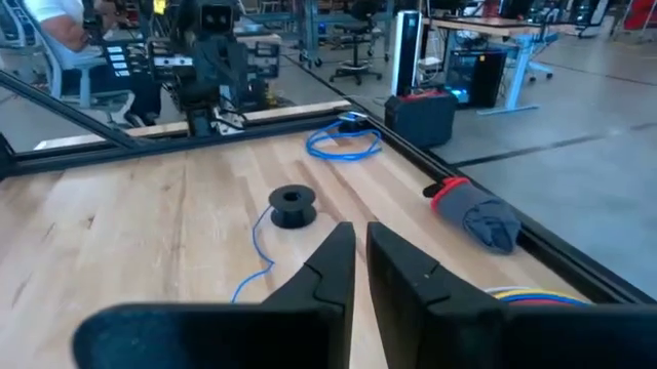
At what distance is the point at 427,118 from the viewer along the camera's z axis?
2.438m

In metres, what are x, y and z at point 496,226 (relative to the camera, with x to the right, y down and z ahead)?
(0.206, 0.052, 0.400)

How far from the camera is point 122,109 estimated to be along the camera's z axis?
2344 millimetres

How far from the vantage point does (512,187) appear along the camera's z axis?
2.087 metres

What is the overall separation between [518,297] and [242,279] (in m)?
0.296

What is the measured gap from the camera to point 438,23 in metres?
3.199

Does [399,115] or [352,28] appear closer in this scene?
[399,115]

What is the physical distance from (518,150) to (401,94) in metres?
0.999

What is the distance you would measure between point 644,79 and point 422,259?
5.622m

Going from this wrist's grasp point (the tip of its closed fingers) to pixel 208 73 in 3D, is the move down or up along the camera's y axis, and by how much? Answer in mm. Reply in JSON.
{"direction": "up", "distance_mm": 169}

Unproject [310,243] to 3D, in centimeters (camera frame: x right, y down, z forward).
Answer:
(-2.3, 7.7, 42.6)

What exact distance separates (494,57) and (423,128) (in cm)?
133.3

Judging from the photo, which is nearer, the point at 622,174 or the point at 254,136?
the point at 254,136

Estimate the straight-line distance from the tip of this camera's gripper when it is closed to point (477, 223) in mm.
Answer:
346

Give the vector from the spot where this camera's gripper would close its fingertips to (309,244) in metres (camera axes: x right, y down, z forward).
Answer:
(-0.035, 0.060, 0.317)

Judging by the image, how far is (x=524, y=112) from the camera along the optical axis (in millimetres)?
3223

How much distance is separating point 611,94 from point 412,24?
277.2 cm

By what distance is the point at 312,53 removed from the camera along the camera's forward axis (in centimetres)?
487.0

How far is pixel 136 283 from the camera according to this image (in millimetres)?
375

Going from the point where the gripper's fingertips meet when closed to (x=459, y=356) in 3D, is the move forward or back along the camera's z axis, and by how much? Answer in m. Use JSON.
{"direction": "back", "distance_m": 0.062}

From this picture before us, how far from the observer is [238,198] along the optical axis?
0.525 metres

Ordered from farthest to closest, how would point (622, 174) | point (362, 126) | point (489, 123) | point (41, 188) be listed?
point (489, 123) → point (622, 174) → point (362, 126) → point (41, 188)

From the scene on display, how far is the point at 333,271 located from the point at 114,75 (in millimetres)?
2666

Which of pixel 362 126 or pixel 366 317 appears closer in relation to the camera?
pixel 366 317

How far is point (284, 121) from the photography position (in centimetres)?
78.7

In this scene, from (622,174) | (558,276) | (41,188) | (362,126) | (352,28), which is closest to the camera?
(558,276)

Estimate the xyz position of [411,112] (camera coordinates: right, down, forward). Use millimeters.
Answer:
(589, -509, 2338)
